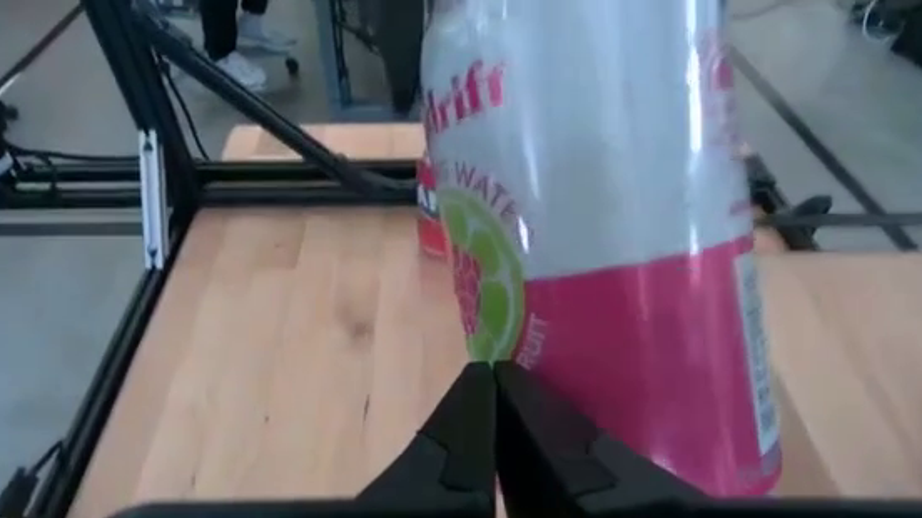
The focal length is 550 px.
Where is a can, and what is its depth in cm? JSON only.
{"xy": [578, 114], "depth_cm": 9.7}
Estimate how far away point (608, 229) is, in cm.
9.9
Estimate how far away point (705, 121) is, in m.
0.099
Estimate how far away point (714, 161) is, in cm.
9.9
